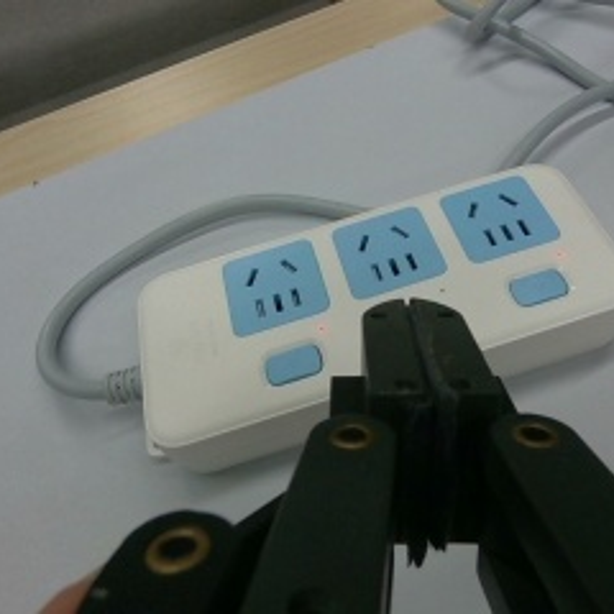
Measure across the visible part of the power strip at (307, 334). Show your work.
Actual size ≈ 16.7 cm
Edges: (142, 386), (611, 240)
Size in pixels = √((611 - 142)² + (386 - 240)²) = 491 px
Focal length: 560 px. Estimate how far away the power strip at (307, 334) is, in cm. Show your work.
Distance from the camera = focal length × actual size / size in pixels = 560 × 16.7 / 491 = 19.0 cm
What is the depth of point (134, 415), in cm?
20.8
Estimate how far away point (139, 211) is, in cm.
27.1
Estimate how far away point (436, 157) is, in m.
0.27
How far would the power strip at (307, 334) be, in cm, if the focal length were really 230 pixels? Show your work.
Distance from the camera = focal length × actual size / size in pixels = 230 × 16.7 / 491 = 7.8 cm
